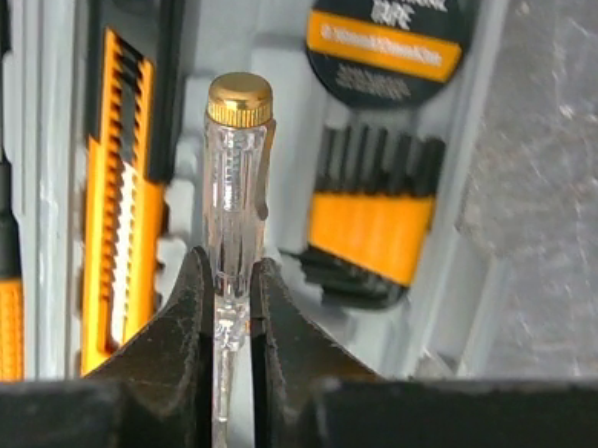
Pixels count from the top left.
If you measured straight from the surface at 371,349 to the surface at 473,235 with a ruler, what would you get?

~2.0 inches.

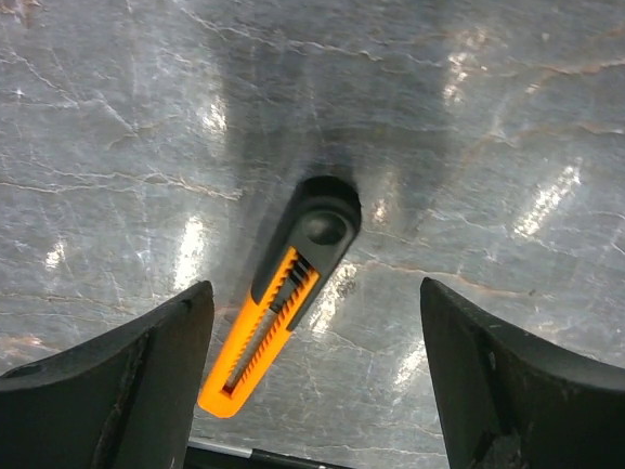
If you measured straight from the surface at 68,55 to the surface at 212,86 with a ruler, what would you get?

~1.7 inches.

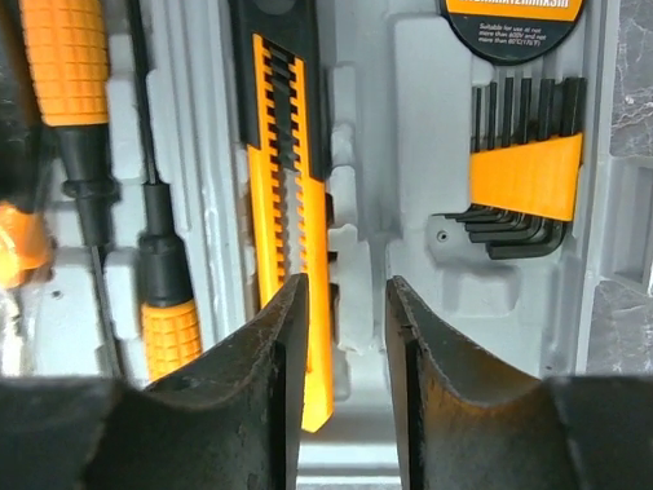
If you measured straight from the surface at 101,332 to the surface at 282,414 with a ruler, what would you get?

~4.9 inches.

